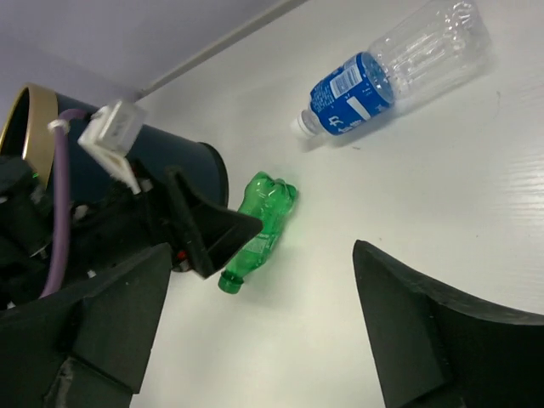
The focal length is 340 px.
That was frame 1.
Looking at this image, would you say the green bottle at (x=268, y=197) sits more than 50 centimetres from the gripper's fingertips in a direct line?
No
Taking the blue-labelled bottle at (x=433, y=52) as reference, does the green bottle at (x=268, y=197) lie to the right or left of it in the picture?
Left
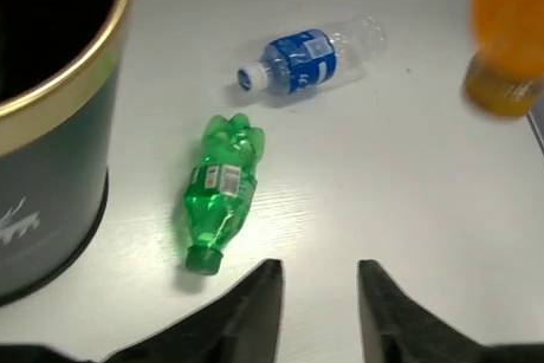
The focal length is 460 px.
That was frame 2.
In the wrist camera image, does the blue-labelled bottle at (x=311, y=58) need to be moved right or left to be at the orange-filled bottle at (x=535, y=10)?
Right
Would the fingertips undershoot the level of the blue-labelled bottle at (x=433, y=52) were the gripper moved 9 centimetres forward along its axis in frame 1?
Yes
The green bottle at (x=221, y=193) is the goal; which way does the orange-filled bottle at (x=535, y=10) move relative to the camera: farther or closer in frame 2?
Farther
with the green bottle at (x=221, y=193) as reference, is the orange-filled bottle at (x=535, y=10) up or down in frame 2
Up
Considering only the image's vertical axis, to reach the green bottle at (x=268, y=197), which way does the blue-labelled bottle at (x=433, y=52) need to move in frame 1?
Down
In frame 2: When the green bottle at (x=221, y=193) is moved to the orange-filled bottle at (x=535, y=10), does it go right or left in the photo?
Right
